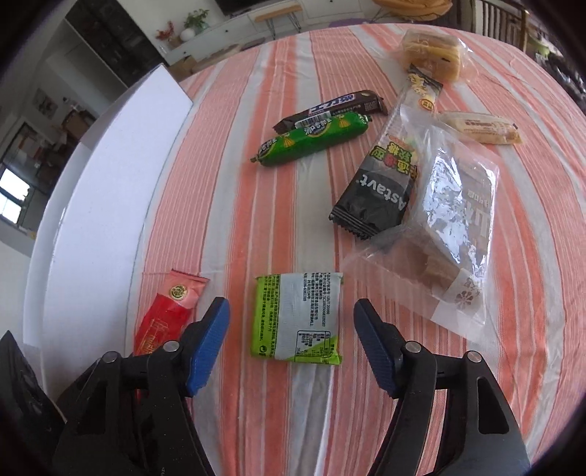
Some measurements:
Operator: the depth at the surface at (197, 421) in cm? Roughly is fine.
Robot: ~13 cm
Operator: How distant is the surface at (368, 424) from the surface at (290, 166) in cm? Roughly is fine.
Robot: ~20 cm
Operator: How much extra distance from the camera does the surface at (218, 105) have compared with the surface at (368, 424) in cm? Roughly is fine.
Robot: ~18 cm
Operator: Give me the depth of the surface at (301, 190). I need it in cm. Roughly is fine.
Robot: ~17 cm
